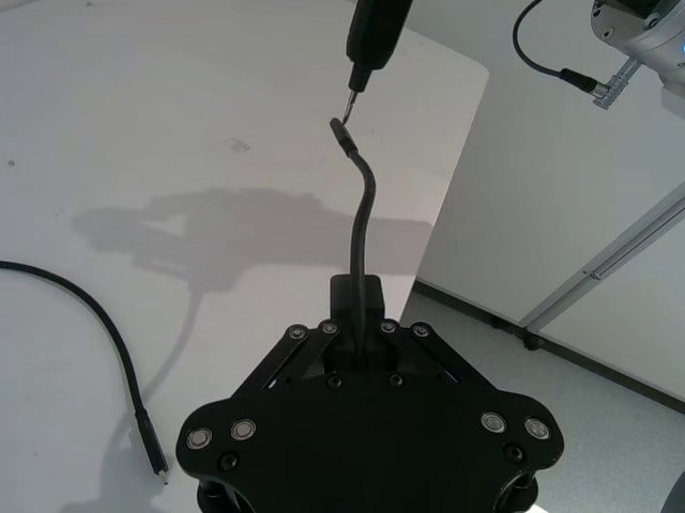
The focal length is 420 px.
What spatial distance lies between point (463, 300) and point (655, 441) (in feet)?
2.342

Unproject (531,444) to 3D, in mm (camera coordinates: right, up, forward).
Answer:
(44, -43, 98)

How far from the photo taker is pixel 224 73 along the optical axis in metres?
0.480

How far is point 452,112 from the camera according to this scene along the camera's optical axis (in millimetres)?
564

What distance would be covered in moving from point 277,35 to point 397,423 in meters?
0.583

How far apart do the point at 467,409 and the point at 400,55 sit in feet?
2.073

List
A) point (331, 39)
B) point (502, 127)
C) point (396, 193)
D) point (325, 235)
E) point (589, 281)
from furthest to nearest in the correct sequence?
point (589, 281)
point (502, 127)
point (331, 39)
point (396, 193)
point (325, 235)

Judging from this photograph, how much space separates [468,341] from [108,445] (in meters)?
1.187

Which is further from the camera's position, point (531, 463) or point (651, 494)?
point (651, 494)

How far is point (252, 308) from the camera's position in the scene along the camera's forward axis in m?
0.310

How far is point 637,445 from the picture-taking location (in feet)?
4.060

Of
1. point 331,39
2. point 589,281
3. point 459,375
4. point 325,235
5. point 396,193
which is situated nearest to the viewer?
point 459,375

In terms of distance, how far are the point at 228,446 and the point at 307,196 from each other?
31.5 centimetres

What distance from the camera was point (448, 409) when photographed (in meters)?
0.106

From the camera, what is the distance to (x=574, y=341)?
4.117 feet

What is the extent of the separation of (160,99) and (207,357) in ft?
0.930

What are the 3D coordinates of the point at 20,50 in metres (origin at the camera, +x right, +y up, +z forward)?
(-0.316, 0.207, 0.410)

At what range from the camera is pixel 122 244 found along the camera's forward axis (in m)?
0.312

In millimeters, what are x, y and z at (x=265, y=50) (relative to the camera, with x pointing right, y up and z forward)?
(-98, 268, 533)

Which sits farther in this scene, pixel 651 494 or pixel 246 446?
pixel 651 494

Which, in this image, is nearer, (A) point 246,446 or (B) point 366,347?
(A) point 246,446

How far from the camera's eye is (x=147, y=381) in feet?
0.851

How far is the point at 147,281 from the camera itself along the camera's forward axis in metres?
0.299
